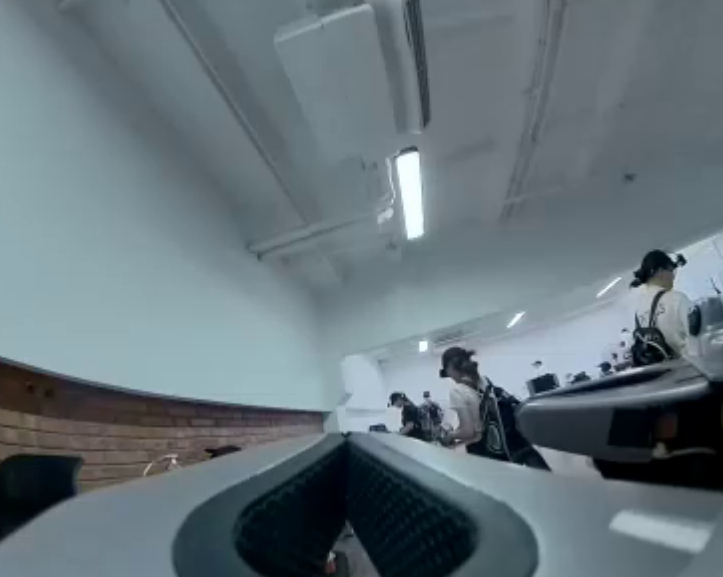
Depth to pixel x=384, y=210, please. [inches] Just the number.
100.0
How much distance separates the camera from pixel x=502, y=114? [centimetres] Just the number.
257.5
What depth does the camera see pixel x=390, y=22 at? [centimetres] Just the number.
125.2
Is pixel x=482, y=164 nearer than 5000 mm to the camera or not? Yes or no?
Yes
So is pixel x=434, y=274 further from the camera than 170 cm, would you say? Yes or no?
Yes
